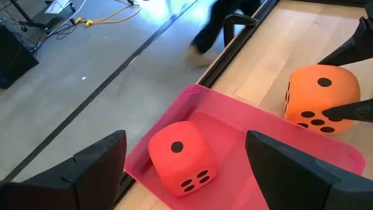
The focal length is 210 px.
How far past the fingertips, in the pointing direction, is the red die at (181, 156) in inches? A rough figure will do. 6 in.
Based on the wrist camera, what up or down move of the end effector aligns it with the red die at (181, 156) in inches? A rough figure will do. 4 in down.
